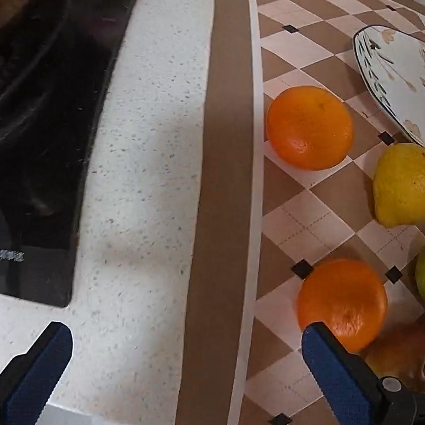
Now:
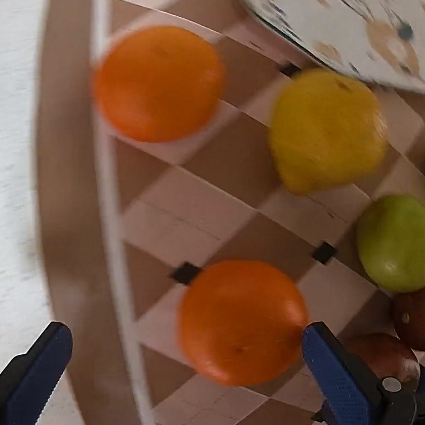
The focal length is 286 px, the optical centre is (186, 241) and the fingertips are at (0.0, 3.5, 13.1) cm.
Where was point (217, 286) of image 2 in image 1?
[331, 273]
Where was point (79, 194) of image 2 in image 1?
[235, 192]
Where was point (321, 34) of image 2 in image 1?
[409, 113]
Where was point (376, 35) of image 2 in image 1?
out of view
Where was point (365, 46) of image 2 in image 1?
out of view
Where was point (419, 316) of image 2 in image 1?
out of view
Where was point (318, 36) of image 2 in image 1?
[407, 115]
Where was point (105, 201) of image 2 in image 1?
[253, 202]
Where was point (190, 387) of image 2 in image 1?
[282, 364]
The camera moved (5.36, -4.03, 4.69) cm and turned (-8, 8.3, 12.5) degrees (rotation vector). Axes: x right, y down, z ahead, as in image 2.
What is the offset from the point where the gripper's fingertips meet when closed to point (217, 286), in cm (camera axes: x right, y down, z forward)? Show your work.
In image 1: (331, 273)
Lens distortion: large, but it mostly cancels out here
With the camera's turn undone = (331, 273) rotated by (8, -8.3, -12.5) degrees = (282, 207)
Parallax in y = 207 − 286 = -79 px
Pixels from centre = 207 − 241 = -34 px
Depth = (focal length × move down − pixels from centre × move ahead) / parallax = (286 × (-4.03) − (-34) × 4.69) / (-79) = (-1152.58 − (-159.46)) / (-79) = -993.12 / (-79) = 12.6 cm
Right of the camera = (x − centre x) × depth / focal length = (217 − 186) × 12.6 / 286 = 1.4 cm
Down from the camera = (y − centre y) × depth / focal length = (286 − 241) × 12.6 / 286 = 2.0 cm
From the fingertips = (right, down, depth) − fingertips = (1.4, 2.0, 12.6) − (0.0, 3.5, 13.1) = (1.4, -1.5, -0.5) cm
Is that point where the fingertips would close? maybe
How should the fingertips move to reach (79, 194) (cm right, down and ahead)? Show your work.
In image 1: (235, 192)
Lens distortion: too large to triangulate
Estimated depth ≈ 15.0 cm
Right of the camera ≈ -5.9 cm
Down from the camera ≈ -2.6 cm
From the fingertips = (right, down, depth) − fingertips = (-5.9, -2.6, 15.0) − (0.0, 3.5, 13.1) = (-5.9, -6.1, 1.9) cm
Is that point where the fingertips would close? no
